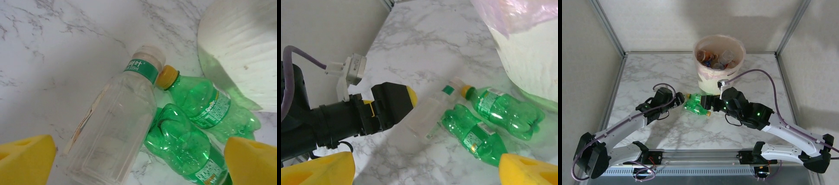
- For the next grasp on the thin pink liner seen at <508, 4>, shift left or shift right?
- right
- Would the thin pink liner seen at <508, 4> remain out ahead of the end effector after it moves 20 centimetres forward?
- nope
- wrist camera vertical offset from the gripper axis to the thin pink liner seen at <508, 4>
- up: 7.6 centimetres
